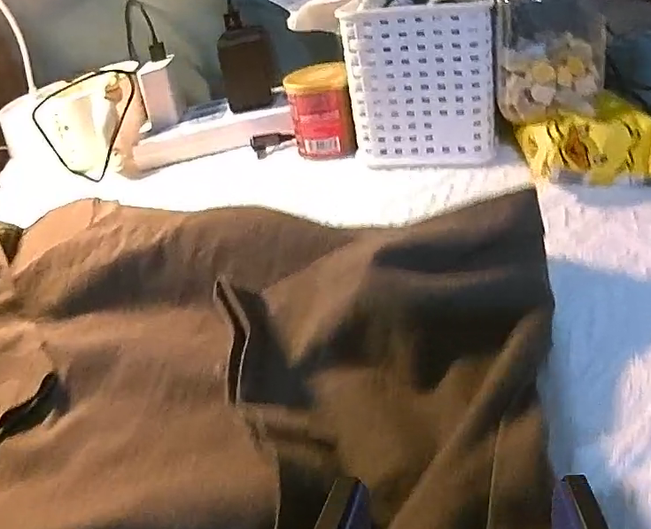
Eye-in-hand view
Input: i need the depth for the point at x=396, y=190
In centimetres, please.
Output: 35.0 cm
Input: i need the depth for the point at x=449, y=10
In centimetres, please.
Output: 30.1 cm
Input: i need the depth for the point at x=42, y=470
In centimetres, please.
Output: 21.9 cm
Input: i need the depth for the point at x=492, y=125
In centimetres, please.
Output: 34.6 cm
